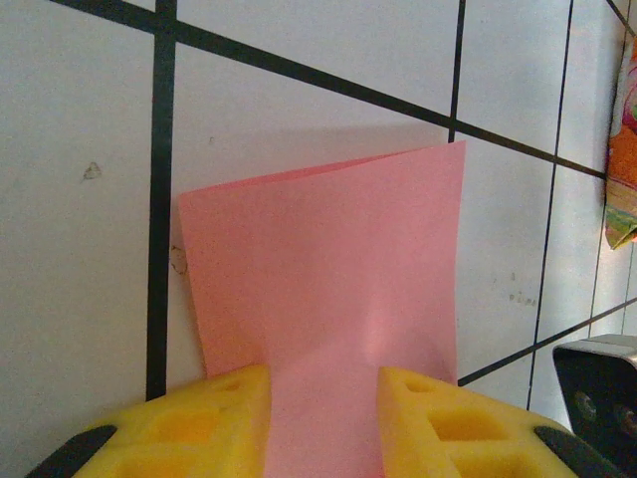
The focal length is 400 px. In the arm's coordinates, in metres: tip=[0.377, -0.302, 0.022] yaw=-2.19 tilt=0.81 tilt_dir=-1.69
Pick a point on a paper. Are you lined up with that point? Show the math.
Paper: pixel (321, 266)
Going straight down, the gripper lands at: (296, 371)
Offset right in the image ≈ 0.008 m
Offset up in the image ≈ 0.027 m
Image right, in the arm's axes = (cos(yaw), sin(yaw)) = (cos(-2.19), sin(-2.19)) = (-0.580, -0.814)
Image up, in the arm's axes = (-sin(yaw), cos(yaw)) = (0.814, -0.580)
Move = offset right × image right + offset up × image up = 0.008 × (-0.580, -0.814) + 0.027 × (0.814, -0.580) = (0.017, -0.022) m
Goal = tip + move = (0.377, -0.302) + (0.017, -0.022) = (0.394, -0.324) m
Distance to move = √(0.017² + (-0.022)²) = 0.028 m
Lined up (within 0.02 m)? 0.028 ≥ 0.02, so no
